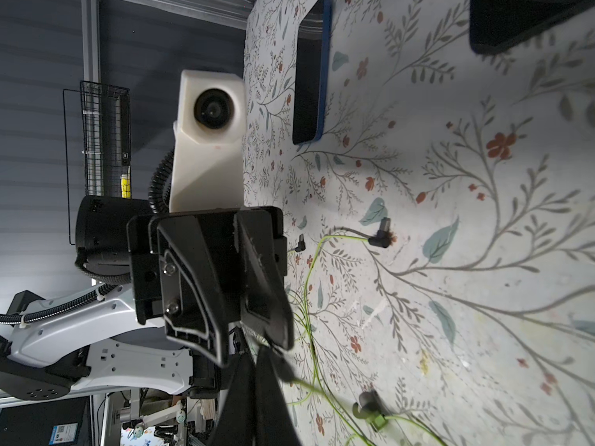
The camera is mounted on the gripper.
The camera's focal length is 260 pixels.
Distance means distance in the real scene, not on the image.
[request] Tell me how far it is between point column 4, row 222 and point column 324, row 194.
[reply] roughly 75.1 centimeters
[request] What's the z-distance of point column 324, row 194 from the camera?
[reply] roughly 30.5 centimeters
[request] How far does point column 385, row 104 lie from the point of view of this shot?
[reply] roughly 22.2 centimeters
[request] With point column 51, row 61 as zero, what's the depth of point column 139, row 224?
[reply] roughly -33.4 centimeters
